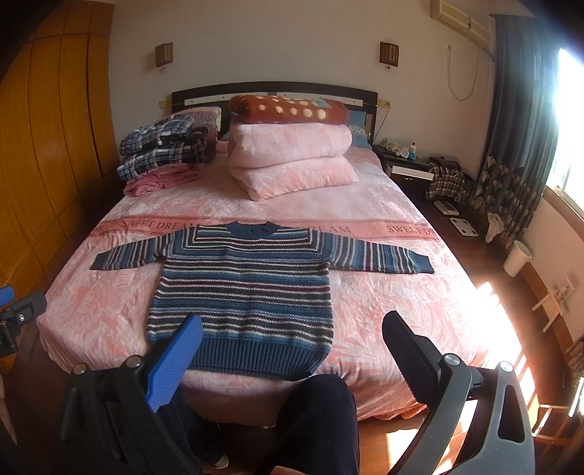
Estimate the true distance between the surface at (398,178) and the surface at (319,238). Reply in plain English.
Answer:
Close to 1.352 m.
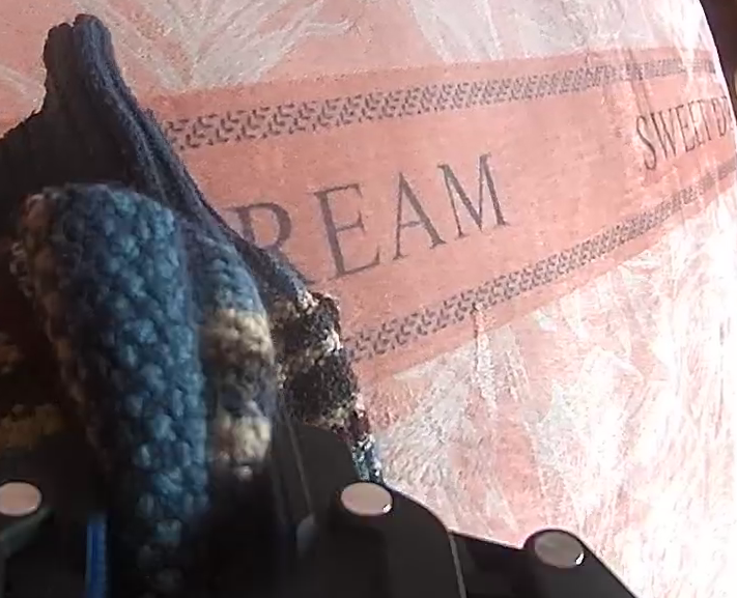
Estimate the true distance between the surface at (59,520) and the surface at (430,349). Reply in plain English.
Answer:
Close to 0.259 m.
